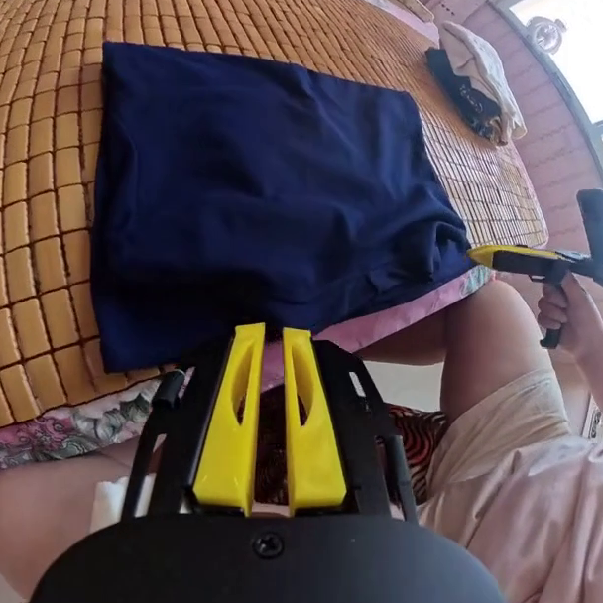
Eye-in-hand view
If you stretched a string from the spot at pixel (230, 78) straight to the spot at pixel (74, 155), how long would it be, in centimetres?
18.5 centimetres
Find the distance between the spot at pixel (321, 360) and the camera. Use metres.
0.102 metres
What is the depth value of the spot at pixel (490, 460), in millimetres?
264 millimetres
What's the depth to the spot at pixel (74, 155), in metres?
0.174 metres
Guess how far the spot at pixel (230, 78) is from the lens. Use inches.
9.9 inches
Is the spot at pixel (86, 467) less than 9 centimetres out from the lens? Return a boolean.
false
